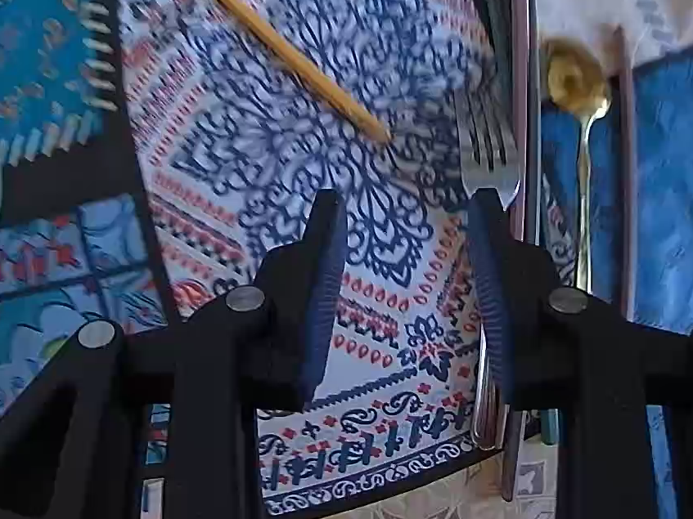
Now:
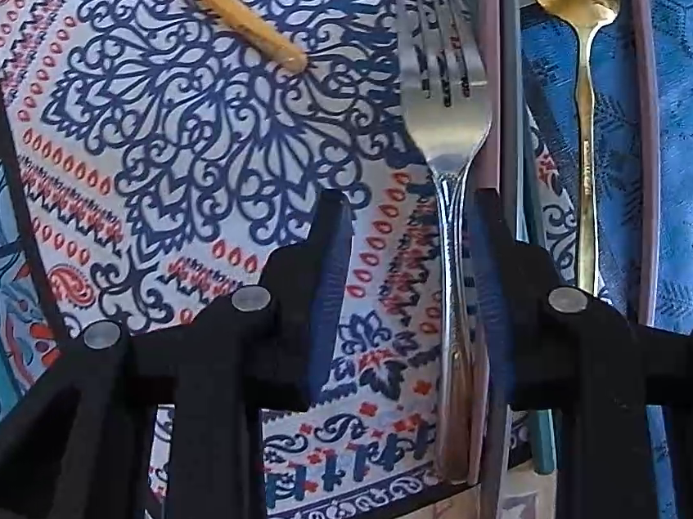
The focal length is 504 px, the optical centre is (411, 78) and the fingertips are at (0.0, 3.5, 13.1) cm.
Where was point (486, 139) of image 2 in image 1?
[516, 195]
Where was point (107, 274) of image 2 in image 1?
[227, 286]
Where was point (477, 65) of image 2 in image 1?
[510, 142]
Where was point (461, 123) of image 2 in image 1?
[499, 182]
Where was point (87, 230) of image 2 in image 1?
[212, 253]
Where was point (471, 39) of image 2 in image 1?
[506, 124]
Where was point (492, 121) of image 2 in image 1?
[520, 182]
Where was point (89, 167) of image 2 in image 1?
[215, 205]
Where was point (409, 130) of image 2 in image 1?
[464, 187]
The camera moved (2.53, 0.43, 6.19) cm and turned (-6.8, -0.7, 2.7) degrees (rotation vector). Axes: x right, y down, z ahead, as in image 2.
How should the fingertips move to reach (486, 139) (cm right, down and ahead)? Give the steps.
Match in image 1: (516, 195)
Lens distortion: too large to triangulate
Depth by eye ≈ 14.0 cm
Right of the camera = (x − centre x) × depth / focal length = (486 − 411) × 14.0 / 504 = 2.1 cm
Down from the camera = (y − centre y) × depth / focal length = (139 − 78) × 14.0 / 504 = 1.7 cm
From the fingertips = (right, down, depth) − fingertips = (2.1, 1.7, 14.0) − (0.0, 3.5, 13.1) = (2.1, -1.8, 0.9) cm
Between the fingers? maybe
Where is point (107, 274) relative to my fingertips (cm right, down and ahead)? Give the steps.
Match in image 1: (227, 286)
Lens distortion: too large to triangulate
Depth by eye ≈ 12.3 cm
Right of the camera ≈ -9.1 cm
Down from the camera ≈ 5.9 cm
From the fingertips = (right, down, depth) − fingertips = (-9.1, 5.9, 12.3) − (0.0, 3.5, 13.1) = (-9.1, 2.4, -0.8) cm
Between the fingers? no
